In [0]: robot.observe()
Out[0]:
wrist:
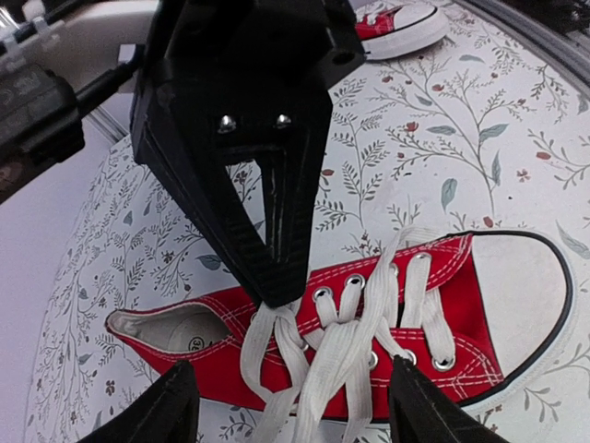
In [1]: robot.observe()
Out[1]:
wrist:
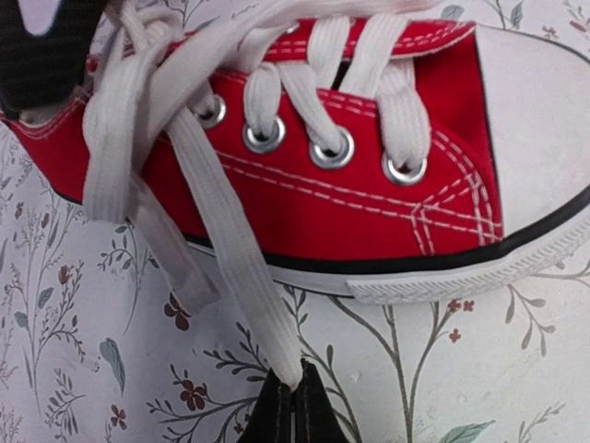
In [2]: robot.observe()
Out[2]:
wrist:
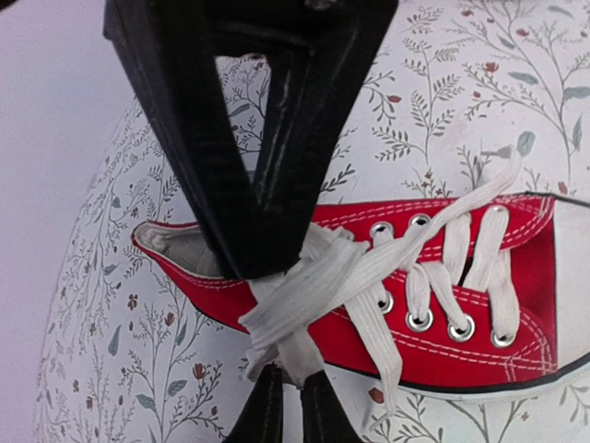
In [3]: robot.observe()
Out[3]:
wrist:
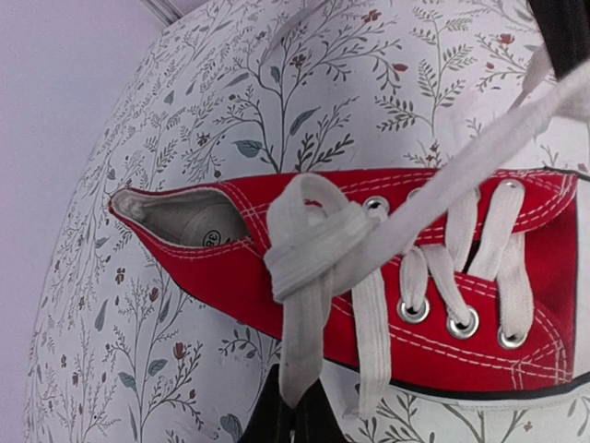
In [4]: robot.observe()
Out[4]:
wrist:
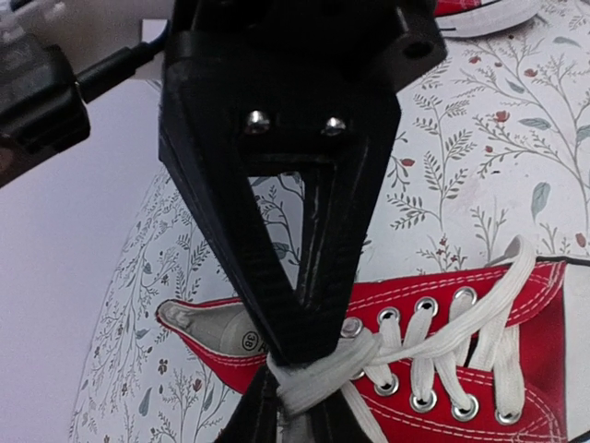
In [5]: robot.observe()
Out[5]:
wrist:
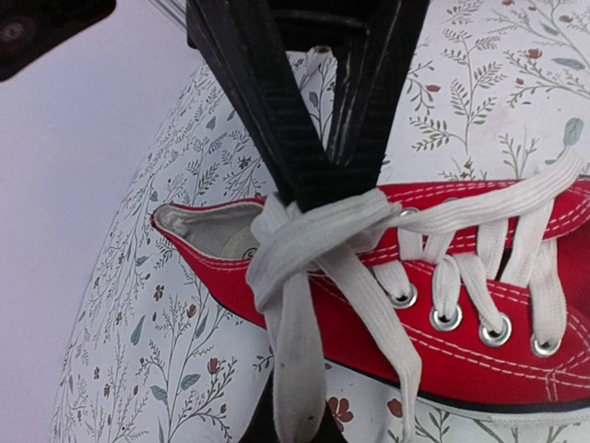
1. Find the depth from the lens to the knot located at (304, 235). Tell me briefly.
7.3 cm from the camera.
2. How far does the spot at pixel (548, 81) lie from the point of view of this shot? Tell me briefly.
Around 13.3 cm.
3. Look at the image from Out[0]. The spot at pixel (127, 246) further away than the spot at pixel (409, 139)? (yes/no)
Yes.
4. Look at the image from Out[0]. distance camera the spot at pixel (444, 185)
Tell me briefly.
Around 19.5 cm.
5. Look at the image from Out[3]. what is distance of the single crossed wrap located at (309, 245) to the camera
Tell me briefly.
About 6.4 cm.
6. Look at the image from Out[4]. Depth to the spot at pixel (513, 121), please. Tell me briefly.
The spot at pixel (513, 121) sits about 17.3 cm away.
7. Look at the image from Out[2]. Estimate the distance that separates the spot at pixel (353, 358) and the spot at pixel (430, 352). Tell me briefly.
Best guess: 2.9 cm.
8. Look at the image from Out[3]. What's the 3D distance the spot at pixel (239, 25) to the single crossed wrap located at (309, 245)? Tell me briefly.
approx 37.7 cm
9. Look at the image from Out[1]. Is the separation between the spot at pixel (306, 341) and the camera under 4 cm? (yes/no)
No.
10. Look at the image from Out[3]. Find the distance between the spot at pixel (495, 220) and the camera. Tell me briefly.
8.2 cm or so.
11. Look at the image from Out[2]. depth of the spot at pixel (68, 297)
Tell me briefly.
The spot at pixel (68, 297) sits about 33.3 cm away.
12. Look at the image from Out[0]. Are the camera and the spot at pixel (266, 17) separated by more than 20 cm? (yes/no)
No.
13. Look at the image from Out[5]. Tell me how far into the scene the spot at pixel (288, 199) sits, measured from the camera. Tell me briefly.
It's roughly 7.9 cm from the lens.
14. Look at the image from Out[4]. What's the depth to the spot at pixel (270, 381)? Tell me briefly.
Approximately 8.1 cm.
